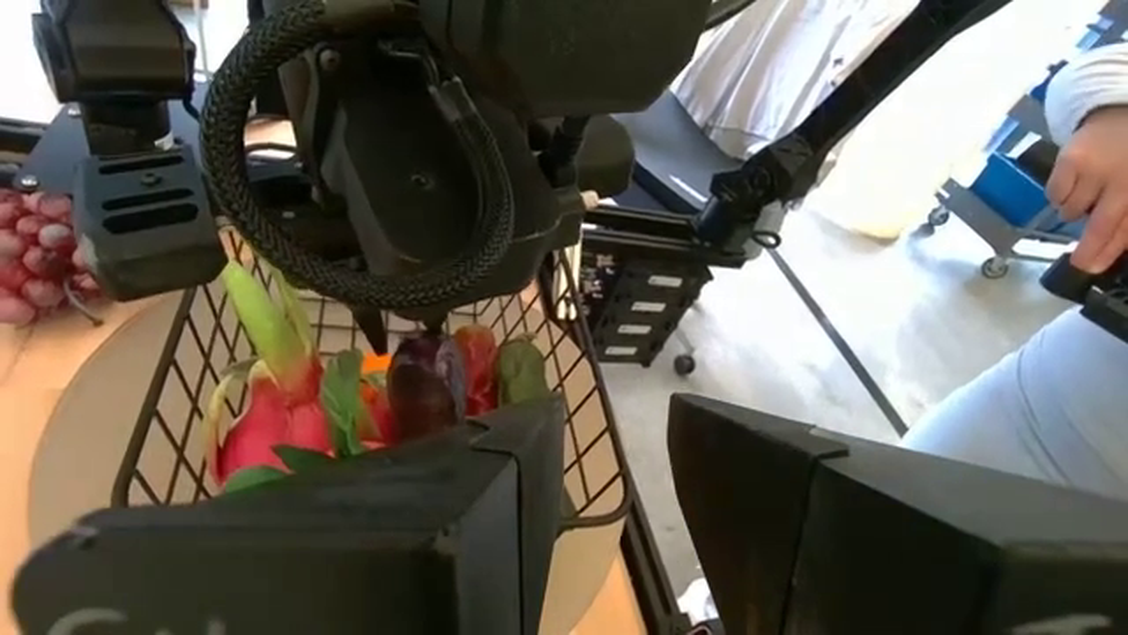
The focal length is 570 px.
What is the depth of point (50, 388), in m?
0.355
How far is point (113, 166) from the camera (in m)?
0.176
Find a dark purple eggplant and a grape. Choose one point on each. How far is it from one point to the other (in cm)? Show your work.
Dark purple eggplant: at (429, 371), depth ~ 25.5 cm
Grape: at (18, 311), depth ~ 35.8 cm
Difference across the image ~ 28.8 cm
Depth difference = 35.8 - 25.5 = 10.3 cm
Straight-line distance = sqrt(difference across the image**2 + depth difference**2) = sqrt(28.8**2 + 10.3**2) = 30.6 cm
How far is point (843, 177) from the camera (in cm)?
235.6
